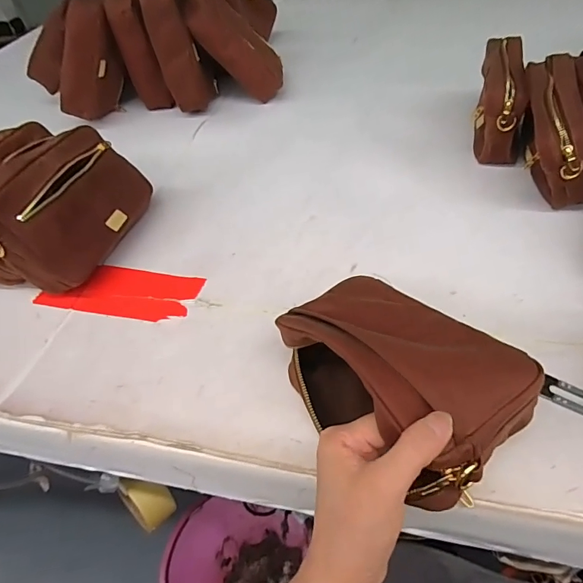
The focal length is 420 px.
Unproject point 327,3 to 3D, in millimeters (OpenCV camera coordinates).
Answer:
(90, -719, 1032)

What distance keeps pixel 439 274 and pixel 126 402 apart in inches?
13.48

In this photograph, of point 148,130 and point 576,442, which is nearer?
point 576,442

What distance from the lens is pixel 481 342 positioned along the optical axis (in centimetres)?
31.1

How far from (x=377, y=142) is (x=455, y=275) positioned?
0.303m

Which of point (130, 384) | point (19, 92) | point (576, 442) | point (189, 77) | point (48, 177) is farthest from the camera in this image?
point (19, 92)

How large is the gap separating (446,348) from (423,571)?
0.967 feet

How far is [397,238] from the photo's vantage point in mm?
507

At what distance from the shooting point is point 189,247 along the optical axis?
0.542 metres

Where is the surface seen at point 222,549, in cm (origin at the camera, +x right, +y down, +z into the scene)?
(-14.6, 55.0, 92.0)

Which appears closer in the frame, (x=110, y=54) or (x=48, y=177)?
(x=48, y=177)

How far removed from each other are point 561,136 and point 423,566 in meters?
0.489

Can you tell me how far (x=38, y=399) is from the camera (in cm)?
41.9

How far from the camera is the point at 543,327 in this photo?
1.319 feet

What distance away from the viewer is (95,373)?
0.426 m

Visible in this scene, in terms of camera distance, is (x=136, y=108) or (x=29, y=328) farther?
(x=136, y=108)

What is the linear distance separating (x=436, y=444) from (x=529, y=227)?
365 mm

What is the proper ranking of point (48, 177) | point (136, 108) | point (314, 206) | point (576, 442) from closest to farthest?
point (576, 442)
point (48, 177)
point (314, 206)
point (136, 108)

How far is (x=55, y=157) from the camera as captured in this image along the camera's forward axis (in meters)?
0.481

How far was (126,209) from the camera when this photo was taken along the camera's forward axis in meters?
0.544

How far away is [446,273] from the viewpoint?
46.0 cm

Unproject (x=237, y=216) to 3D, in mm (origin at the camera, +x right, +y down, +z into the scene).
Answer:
(-72, -101, 571)

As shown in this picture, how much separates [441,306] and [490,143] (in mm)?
286
